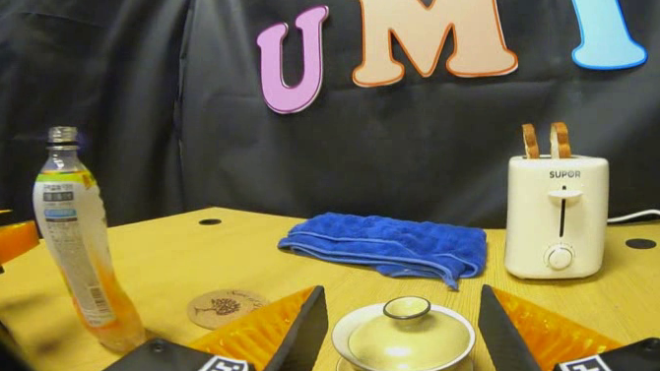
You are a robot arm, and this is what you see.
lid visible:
Y
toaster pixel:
(558, 216)
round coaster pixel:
(226, 306)
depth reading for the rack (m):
rack not found
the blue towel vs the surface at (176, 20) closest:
blue towel
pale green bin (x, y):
can't see any pale green bin
